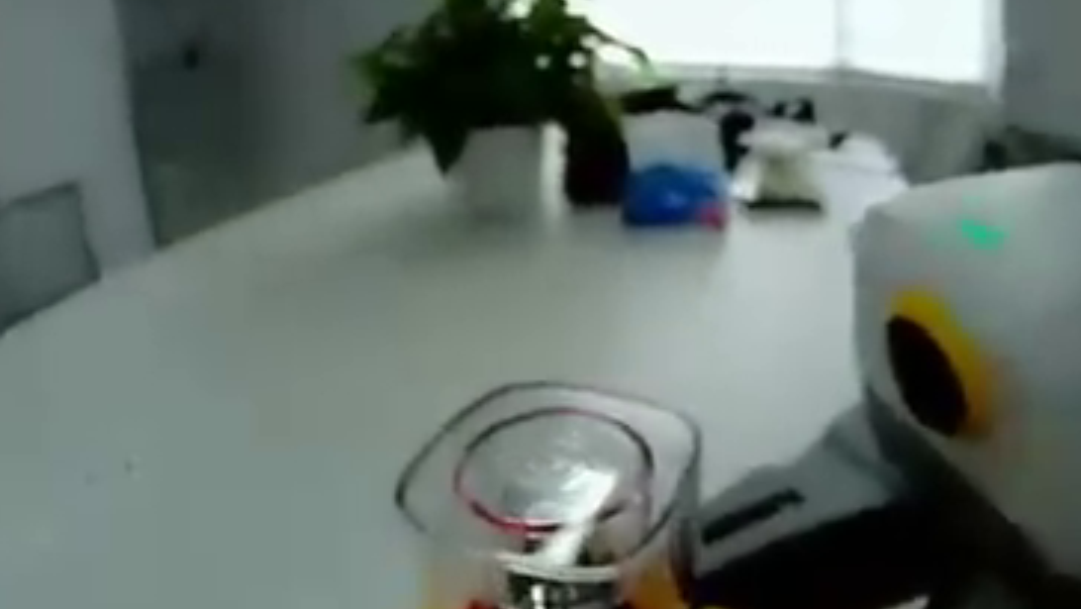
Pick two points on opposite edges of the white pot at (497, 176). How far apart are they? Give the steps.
Physical span ≈ 12.5 cm
Opposite edges: (449, 175), (544, 175)
Apparent span = 544 − 449 = 95 px
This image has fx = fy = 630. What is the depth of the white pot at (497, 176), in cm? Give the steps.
Distance from the camera = focal length × physical span ÷ apparent span = 630 × 12.5 ÷ 95 = 82.9 cm
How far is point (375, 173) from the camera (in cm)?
128.2
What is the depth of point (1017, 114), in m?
1.514
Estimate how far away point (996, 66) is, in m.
1.500
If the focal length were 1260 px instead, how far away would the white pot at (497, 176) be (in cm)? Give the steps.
Distance from the camera = focal length × physical span ÷ apparent span = 1260 × 12.5 ÷ 95 = 165.8 cm
